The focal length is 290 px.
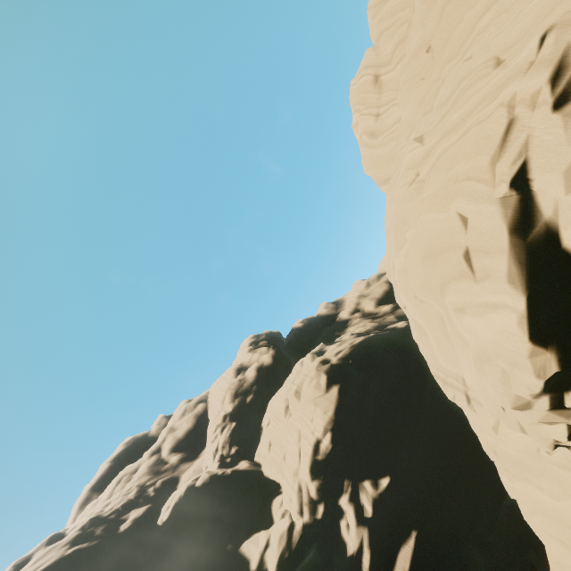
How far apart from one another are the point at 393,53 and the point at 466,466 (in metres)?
48.3

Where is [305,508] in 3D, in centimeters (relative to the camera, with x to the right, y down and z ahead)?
(296, 3277, 4203)

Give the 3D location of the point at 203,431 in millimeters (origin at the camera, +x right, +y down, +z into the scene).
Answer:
(-22089, 39470, 77250)

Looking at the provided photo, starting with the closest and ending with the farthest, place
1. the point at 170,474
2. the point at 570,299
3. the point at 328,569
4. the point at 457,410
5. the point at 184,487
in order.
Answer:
1. the point at 570,299
2. the point at 328,569
3. the point at 457,410
4. the point at 184,487
5. the point at 170,474

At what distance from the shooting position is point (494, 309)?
963 centimetres

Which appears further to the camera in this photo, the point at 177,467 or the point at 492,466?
the point at 177,467

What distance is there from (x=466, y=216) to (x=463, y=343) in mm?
5531

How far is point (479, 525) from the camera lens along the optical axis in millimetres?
34719

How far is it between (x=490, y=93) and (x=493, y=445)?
1942cm

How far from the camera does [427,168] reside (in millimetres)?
12234

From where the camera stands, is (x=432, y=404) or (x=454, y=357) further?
(x=432, y=404)

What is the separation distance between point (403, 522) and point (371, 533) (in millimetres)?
4455

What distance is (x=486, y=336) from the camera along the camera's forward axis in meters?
10.3

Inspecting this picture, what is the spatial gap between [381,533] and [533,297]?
143ft

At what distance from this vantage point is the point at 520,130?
8.63 metres

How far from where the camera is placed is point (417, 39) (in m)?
17.4

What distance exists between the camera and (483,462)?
38.5m

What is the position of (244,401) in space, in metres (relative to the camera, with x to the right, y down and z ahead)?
(-9.83, 27.37, 67.62)

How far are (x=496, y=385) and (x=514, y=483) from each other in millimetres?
12615

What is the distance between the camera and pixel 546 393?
10.1 metres

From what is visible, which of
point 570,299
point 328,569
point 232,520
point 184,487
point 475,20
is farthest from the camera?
point 184,487

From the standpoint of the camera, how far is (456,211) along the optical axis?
34.3ft

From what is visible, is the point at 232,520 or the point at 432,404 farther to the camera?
the point at 232,520
